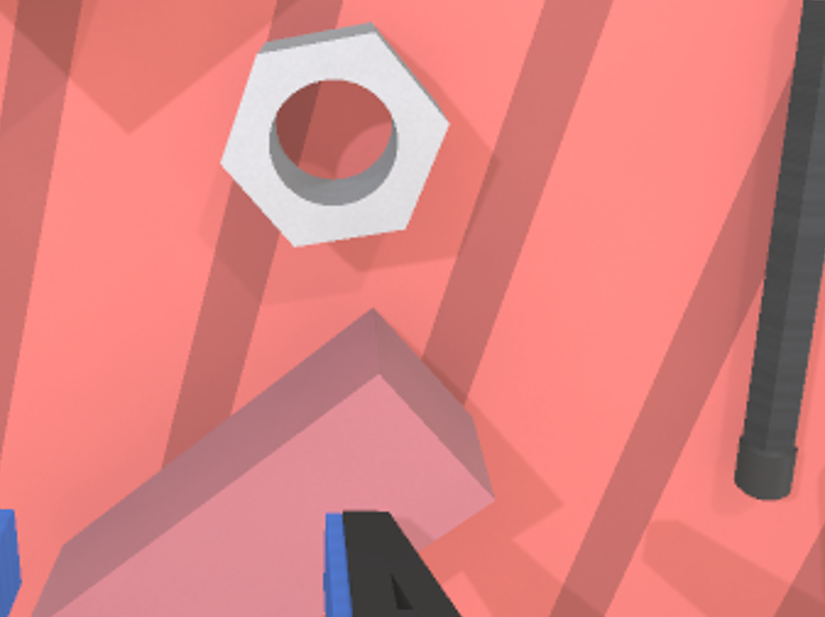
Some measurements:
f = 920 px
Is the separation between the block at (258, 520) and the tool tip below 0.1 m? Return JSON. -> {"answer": true}
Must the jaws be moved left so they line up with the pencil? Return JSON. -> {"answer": false}
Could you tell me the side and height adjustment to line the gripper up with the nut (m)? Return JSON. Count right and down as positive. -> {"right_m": 0.023, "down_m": -0.014}
